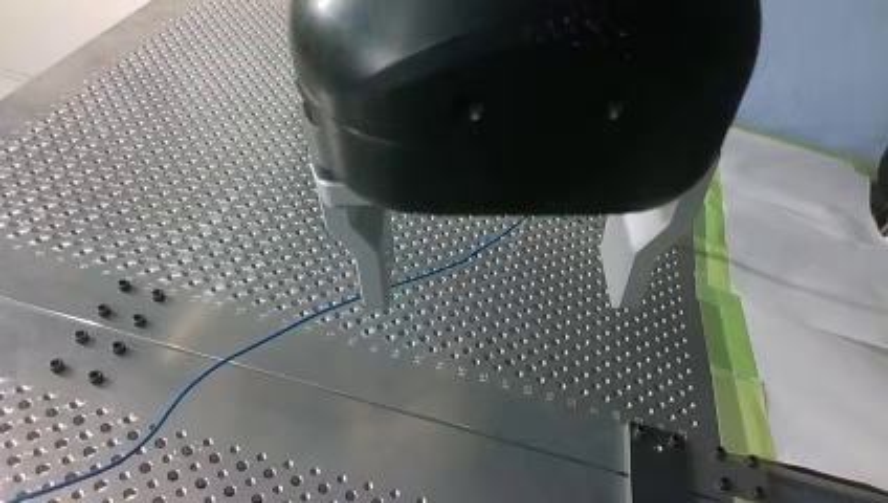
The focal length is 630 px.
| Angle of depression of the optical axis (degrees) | 41 degrees |
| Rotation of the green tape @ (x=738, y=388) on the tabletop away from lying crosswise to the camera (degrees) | 79 degrees |
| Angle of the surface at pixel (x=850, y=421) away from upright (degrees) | 89 degrees |
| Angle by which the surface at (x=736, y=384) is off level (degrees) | 0 degrees |
